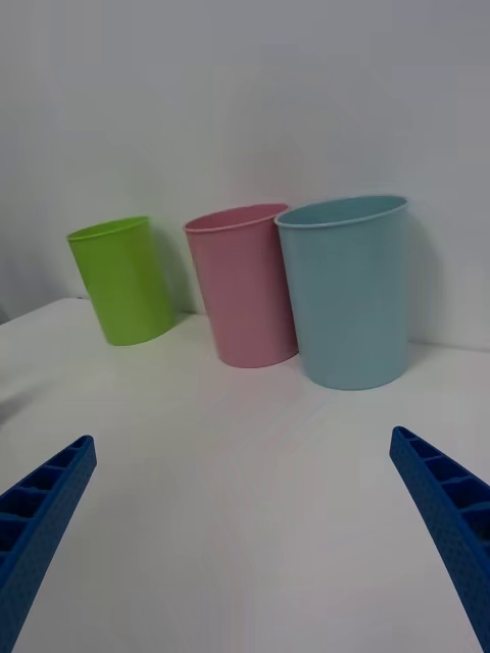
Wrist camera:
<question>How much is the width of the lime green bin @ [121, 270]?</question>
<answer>13.6 centimetres</answer>
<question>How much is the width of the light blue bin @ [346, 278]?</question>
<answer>13.5 centimetres</answer>
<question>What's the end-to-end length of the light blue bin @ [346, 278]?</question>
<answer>24.9 centimetres</answer>
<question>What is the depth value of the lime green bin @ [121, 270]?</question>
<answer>70.5 centimetres</answer>
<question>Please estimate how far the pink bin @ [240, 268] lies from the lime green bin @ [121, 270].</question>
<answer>27.5 centimetres</answer>
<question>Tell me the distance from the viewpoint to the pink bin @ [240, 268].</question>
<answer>52.6 centimetres</answer>
